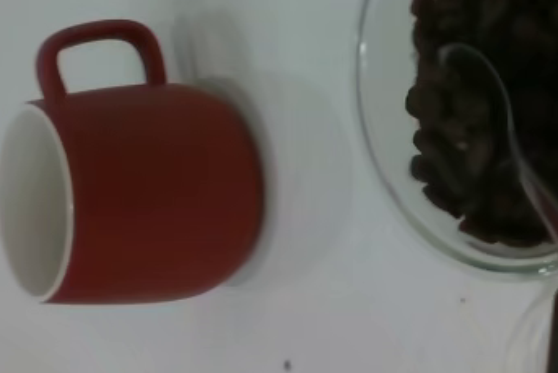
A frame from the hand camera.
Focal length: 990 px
- With col = 1 - int(2 * x / width), which index would the red cup get, column 1 or column 0?
- column 1
- Is the red cup's pixel x-coordinate greater than half the image width?
- no
